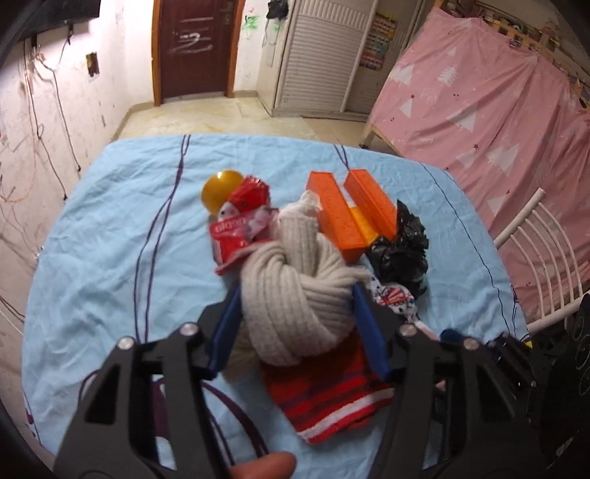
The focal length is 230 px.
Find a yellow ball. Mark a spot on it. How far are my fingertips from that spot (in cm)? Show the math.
Where the fingertips would meet: pixel (297, 292), depth ~ 13.1 cm
Yellow ball: pixel (218, 188), depth ~ 16.3 cm
Ahead = object depth - fingertip depth = 16.3 - 13.1 = 3.2 cm
Right of the fingertips ~ -6.0 cm
Down from the fingertips ~ -6.8 cm
Straight-line distance = sqrt(ahead**2 + right**2 + down**2) = sqrt(3.2**2 + (-6.0)**2 + (-6.8)**2) = 9.6 cm
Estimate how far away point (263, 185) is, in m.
0.14
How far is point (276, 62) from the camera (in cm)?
156.2
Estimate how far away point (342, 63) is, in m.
1.66
